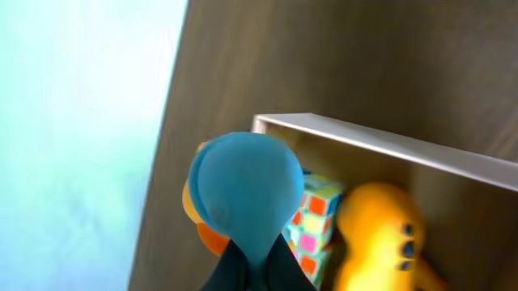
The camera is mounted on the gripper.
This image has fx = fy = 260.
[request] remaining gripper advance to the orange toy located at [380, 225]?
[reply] 3.4 in in the pointing direction.
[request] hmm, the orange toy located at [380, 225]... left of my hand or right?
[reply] Right, as far as I can tell.
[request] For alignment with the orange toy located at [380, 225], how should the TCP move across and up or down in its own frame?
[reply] Shift 3.8 in right and 2.9 in down.
